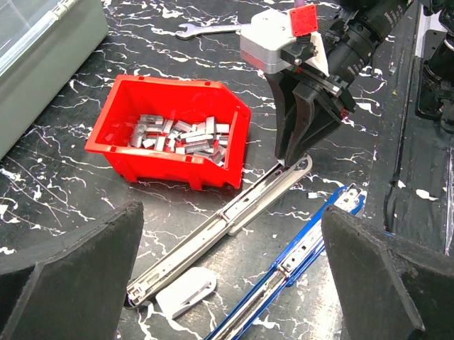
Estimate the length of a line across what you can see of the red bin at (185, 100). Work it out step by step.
Actual size ≈ 18.6 cm
Edge pixels: (96, 122), (245, 140)
Size in the image = √((245 - 96)² + (140 - 122)²) = 150 px
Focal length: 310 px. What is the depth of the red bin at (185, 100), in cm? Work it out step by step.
Depth = focal length × actual size / size in the image = 310 × 18.6 / 150 = 38.4 cm
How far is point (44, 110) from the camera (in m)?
0.48
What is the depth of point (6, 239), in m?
0.38
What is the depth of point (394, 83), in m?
0.49
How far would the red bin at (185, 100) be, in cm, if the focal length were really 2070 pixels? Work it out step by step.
Depth = focal length × actual size / size in the image = 2070 × 18.6 / 150 = 256.7 cm
